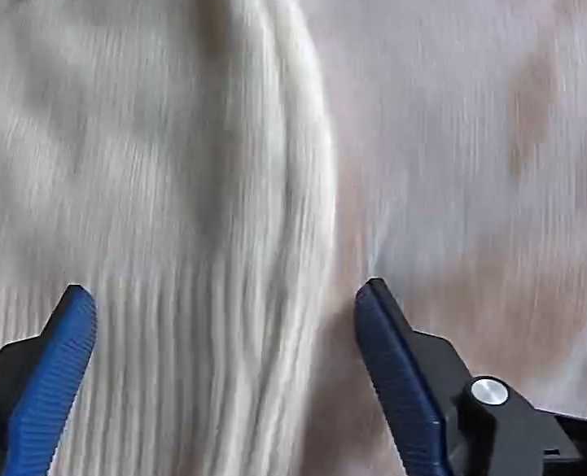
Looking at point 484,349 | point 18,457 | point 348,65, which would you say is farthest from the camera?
point 348,65

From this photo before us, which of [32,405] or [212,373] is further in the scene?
[212,373]

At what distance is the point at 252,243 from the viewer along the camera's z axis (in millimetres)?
131

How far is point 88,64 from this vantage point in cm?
17.5

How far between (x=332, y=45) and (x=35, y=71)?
126mm

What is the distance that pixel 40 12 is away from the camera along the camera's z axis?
0.196 meters

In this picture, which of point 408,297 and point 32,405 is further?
point 408,297

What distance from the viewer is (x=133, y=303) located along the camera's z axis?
14.0 centimetres

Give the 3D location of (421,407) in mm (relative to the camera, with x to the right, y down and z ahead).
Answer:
(22, 29, 81)

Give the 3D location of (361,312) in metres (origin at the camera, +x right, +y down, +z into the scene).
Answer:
(0.016, 0.018, 0.117)

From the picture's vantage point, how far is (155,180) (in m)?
0.150

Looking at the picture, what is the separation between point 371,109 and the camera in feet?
0.471

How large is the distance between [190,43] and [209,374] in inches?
4.29

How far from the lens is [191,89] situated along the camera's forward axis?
15.6 centimetres

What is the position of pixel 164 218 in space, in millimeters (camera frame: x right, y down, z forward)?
(-38, -5, 145)

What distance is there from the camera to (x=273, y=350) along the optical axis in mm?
123

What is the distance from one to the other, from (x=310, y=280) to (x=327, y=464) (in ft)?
0.157

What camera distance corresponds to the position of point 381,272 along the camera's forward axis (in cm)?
13.2

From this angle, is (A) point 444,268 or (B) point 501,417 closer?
(B) point 501,417

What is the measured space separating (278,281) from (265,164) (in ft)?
0.106

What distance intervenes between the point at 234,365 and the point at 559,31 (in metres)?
0.139

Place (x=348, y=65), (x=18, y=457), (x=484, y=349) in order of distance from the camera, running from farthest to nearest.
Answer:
(x=348, y=65)
(x=484, y=349)
(x=18, y=457)

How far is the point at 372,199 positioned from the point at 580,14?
9.5 cm
